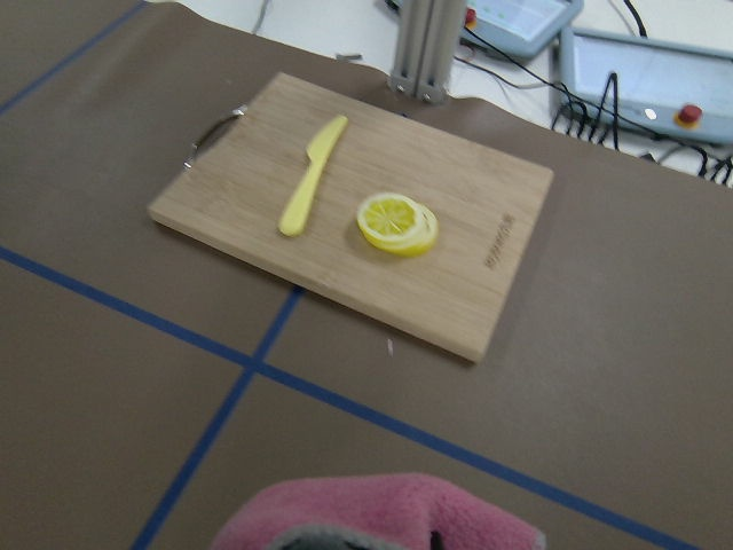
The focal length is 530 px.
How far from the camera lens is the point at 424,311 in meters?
0.44

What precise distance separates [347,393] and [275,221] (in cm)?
17.4

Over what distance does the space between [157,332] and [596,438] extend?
14.09 inches

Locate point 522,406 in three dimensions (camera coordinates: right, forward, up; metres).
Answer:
(0.122, 0.418, -0.105)

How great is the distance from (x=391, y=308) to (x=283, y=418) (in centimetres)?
12.3

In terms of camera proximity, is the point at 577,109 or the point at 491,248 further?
the point at 577,109

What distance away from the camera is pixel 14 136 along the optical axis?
55.2 centimetres

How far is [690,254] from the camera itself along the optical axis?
0.52 meters

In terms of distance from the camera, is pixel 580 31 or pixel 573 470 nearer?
pixel 573 470

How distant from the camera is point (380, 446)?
39.4 centimetres

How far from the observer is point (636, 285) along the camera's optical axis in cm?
49.0

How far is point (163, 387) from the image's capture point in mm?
410

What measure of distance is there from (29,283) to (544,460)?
44.7 cm

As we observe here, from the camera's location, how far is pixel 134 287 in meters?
0.46

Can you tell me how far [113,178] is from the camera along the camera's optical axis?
0.53 meters

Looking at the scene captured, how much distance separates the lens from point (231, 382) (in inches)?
16.35

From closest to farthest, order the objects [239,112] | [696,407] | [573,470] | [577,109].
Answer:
[573,470] → [696,407] → [239,112] → [577,109]

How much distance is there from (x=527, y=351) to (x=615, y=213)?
197 millimetres

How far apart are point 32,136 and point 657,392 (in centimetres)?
64.6

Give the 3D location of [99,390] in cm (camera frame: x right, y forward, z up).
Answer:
(-20.6, 40.6, -9.0)

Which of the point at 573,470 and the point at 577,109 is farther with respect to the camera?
the point at 577,109

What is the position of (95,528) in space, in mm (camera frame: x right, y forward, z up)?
(-182, 352, -171)

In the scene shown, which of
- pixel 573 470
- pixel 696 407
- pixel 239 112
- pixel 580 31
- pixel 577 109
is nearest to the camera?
pixel 573 470
